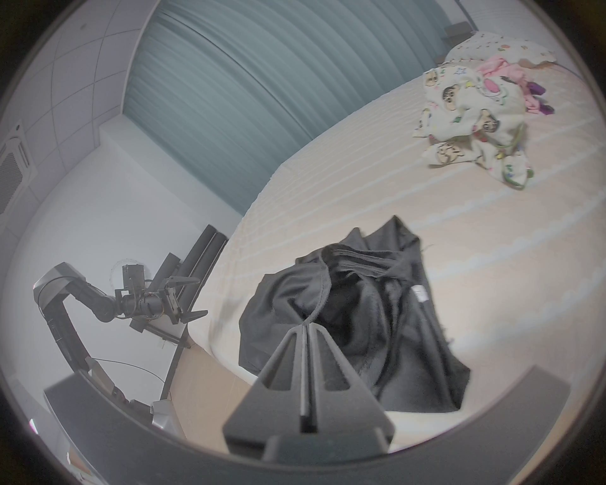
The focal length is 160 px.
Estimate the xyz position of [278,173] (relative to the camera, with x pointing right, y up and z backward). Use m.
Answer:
(-0.186, 0.536, -1.199)

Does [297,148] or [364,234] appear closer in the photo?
[364,234]

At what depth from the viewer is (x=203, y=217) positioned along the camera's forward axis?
6.931 ft

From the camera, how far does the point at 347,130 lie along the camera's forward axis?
705mm

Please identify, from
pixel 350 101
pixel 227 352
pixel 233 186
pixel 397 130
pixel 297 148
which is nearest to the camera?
pixel 227 352

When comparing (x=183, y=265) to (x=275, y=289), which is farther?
(x=183, y=265)

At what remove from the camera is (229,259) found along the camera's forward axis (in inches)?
26.67

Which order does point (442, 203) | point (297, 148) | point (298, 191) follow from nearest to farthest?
point (442, 203), point (298, 191), point (297, 148)

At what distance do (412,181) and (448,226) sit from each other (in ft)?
0.389

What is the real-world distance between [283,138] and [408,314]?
176.2 cm

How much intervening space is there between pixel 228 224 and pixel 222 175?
0.737 m

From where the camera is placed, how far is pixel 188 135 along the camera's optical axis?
155.1 centimetres

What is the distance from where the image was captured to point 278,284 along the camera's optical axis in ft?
0.779

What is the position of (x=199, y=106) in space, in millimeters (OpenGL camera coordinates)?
(-1107, 1473, -1254)

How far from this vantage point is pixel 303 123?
1307mm

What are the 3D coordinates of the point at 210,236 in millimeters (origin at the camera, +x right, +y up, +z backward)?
(-1278, 91, -2103)

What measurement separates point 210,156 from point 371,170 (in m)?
2.155

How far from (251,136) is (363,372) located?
6.401 ft

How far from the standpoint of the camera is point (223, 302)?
46.3 centimetres

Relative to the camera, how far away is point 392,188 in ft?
0.871

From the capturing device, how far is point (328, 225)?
0.334 metres

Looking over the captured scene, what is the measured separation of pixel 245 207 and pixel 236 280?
2.136m

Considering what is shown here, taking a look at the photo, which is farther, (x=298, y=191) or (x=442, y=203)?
(x=298, y=191)
